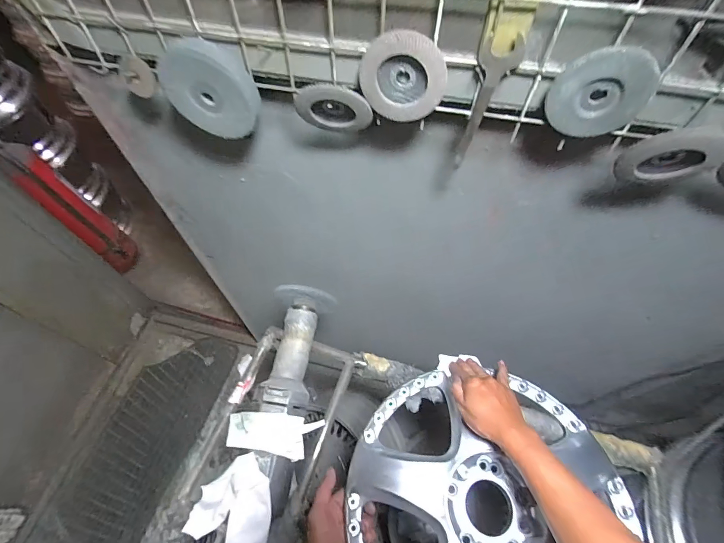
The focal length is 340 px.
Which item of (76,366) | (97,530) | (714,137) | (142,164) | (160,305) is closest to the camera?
(714,137)

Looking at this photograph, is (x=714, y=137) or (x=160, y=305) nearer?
(x=714, y=137)

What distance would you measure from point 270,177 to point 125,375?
3.582 ft

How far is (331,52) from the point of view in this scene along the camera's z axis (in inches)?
14.73

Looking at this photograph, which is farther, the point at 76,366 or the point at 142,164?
the point at 76,366

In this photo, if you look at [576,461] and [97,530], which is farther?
[97,530]

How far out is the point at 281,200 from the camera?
0.670 metres

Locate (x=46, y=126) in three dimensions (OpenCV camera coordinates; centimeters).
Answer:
(-113.2, -52.1, 123.9)

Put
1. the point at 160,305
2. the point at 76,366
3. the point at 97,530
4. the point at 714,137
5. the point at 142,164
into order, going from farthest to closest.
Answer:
the point at 160,305, the point at 76,366, the point at 97,530, the point at 142,164, the point at 714,137

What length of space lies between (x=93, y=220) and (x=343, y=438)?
102.8cm

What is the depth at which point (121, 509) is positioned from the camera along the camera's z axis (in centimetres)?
107.3

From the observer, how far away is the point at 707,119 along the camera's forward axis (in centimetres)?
33.3

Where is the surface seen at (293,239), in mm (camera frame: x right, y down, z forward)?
(-155, -71, 776)

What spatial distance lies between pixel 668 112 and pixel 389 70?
11.55 inches

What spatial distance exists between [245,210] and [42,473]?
1119mm

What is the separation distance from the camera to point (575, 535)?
36.4 cm

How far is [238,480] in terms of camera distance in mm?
491

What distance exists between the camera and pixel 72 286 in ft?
3.581

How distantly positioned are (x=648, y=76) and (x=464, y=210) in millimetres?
291

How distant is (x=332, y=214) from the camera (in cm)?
68.3

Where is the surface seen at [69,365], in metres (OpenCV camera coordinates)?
(-0.970, 0.312, 1.145)

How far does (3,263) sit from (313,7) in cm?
107.5

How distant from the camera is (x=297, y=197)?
0.655 m
